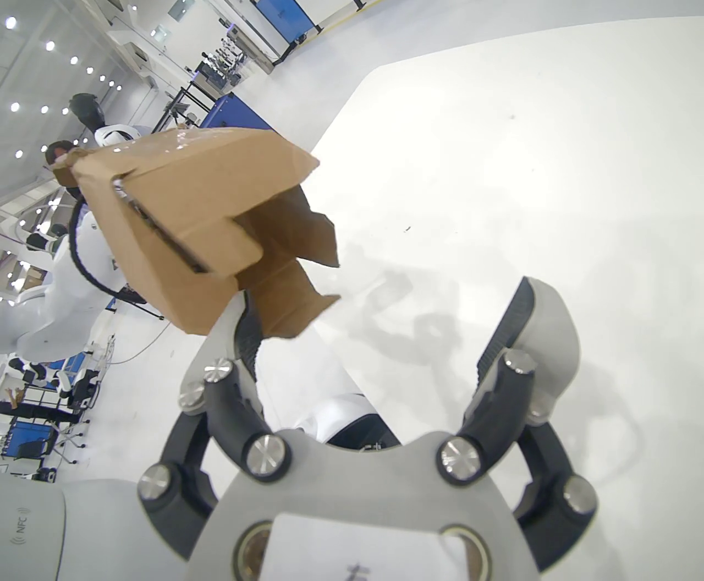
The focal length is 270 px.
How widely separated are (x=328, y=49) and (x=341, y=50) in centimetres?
50.7

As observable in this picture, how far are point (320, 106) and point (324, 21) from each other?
2634mm

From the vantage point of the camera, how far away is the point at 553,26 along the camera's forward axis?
1.29m

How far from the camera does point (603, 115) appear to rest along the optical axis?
11.04 inches

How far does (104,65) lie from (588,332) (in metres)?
7.49

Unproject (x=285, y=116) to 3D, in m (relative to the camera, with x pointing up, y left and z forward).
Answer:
(2.054, 0.955, 3.355)

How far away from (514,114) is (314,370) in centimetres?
127.8

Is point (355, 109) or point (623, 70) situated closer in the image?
point (623, 70)

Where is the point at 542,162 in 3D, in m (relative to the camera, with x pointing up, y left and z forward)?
(0.131, -0.212, 0.303)

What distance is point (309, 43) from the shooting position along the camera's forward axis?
427.1 centimetres

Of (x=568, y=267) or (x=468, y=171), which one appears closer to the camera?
(x=568, y=267)

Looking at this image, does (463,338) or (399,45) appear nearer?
(463,338)

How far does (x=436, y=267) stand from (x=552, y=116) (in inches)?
9.21

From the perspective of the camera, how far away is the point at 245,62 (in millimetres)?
4807

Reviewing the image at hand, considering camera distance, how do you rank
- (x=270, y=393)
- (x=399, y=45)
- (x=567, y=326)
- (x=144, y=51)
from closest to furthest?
(x=567, y=326) < (x=270, y=393) < (x=399, y=45) < (x=144, y=51)

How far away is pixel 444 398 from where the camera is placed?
26.0 centimetres

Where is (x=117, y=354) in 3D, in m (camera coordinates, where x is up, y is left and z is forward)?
(-1.260, 3.864, 3.931)

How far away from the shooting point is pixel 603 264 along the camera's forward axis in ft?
0.75

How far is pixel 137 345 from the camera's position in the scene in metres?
3.56

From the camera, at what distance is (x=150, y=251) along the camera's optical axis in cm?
10.9

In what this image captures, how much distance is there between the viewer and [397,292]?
34.7 centimetres

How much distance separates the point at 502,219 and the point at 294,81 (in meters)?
4.62

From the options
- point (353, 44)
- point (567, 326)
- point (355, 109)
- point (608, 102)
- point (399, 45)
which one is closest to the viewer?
point (567, 326)
